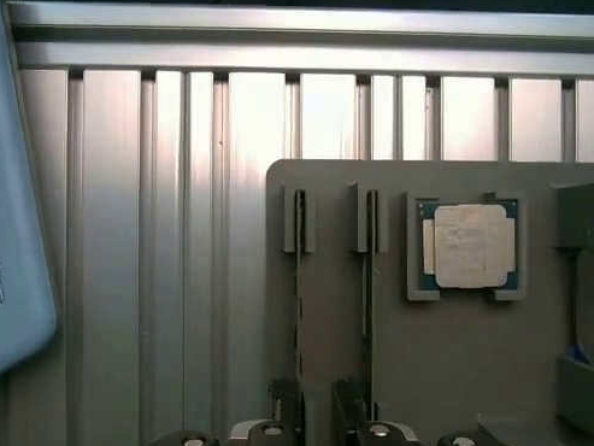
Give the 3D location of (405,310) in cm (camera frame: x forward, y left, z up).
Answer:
(25.7, -5.8, -4.7)

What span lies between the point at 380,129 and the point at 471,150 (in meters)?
0.053

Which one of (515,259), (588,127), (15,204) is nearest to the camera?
(15,204)

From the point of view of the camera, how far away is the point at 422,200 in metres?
0.250

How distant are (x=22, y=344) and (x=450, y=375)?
0.716ft

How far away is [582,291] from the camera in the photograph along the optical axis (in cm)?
25.2

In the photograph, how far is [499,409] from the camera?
0.852 ft

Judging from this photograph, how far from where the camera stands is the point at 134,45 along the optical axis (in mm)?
262

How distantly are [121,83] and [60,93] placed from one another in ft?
0.109

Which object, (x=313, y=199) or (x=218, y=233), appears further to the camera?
(x=218, y=233)

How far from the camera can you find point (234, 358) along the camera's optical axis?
0.256 meters

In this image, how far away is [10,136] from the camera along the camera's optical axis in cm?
22.4

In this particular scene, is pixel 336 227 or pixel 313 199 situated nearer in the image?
pixel 313 199

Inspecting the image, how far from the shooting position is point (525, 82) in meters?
0.275

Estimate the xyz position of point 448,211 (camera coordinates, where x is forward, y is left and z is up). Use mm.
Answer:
(247, -78, 6)

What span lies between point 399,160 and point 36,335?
0.204 meters

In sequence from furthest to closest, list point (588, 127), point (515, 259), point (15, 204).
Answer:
point (588, 127) → point (515, 259) → point (15, 204)

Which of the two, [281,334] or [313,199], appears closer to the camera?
[313,199]

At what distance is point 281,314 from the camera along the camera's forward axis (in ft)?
0.838

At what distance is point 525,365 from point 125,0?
3.737ft

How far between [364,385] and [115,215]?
163 millimetres

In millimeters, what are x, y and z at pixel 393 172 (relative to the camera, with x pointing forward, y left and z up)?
(261, -52, 27)

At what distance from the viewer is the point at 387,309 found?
0.256m
